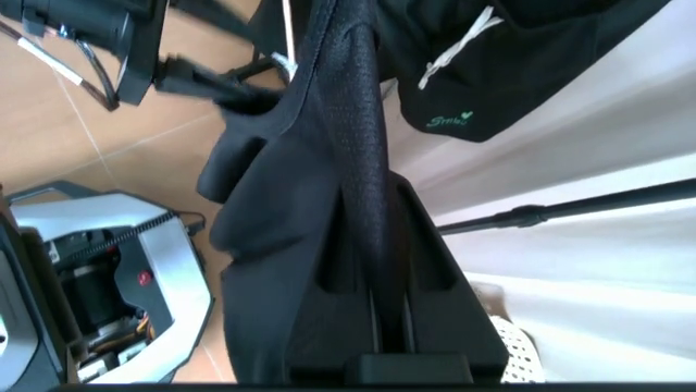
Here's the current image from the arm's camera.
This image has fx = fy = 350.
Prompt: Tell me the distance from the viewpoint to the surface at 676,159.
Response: 47 centimeters

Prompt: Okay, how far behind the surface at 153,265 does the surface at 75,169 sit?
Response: 14 centimeters

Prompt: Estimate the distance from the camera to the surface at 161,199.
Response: 103 centimeters

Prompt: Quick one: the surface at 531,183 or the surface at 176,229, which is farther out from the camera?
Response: the surface at 176,229

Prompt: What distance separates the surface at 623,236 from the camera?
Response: 62 centimeters

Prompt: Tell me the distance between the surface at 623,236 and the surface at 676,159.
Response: 20 centimeters

